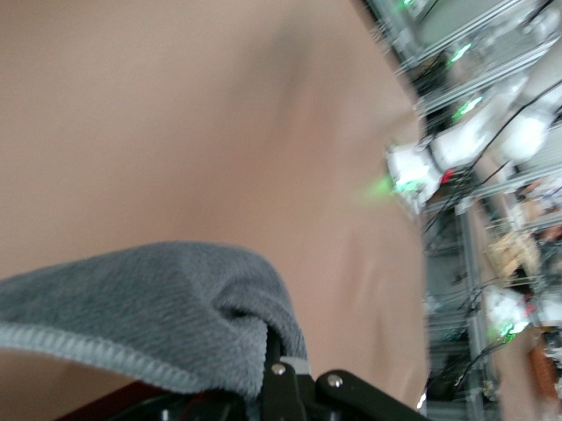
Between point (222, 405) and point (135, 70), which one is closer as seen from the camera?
point (222, 405)

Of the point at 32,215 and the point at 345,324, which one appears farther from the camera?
the point at 345,324

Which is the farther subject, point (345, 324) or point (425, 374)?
point (425, 374)

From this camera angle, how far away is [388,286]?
0.815 m

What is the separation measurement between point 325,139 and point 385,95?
0.551m

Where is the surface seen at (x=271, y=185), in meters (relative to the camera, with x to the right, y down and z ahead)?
(-0.021, -0.051, 0.608)

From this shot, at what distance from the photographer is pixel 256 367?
113mm

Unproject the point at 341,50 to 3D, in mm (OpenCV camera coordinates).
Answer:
(174, -499, 1030)

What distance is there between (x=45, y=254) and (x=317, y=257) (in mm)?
434

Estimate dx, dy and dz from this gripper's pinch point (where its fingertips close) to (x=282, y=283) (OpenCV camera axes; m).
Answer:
(0.010, -0.027, 0.006)

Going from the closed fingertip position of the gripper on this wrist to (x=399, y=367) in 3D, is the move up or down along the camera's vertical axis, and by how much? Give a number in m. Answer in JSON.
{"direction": "down", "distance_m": 0.278}

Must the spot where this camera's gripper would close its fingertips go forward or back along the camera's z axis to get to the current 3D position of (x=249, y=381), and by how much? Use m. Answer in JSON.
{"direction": "back", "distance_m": 0.057}

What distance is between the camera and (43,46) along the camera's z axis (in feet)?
1.265

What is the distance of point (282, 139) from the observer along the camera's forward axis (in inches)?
26.41

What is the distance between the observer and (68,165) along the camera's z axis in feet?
1.206

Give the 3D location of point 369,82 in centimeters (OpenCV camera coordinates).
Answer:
(28.6, -44.2, 113.2)

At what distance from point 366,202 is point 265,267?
72.6cm

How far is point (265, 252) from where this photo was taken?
1.799ft

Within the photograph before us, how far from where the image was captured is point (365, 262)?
77.0cm

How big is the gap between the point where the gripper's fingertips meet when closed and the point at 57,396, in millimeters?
260

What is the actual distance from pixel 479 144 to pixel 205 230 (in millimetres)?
833

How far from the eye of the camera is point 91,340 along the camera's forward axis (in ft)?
0.360

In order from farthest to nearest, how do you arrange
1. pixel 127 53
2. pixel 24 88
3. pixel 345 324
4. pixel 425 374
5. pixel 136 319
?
1. pixel 425 374
2. pixel 345 324
3. pixel 127 53
4. pixel 24 88
5. pixel 136 319

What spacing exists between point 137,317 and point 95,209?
12.14 inches

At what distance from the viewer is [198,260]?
13.9cm

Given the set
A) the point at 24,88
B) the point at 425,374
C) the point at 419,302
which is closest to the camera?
the point at 24,88

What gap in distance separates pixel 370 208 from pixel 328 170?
0.171m
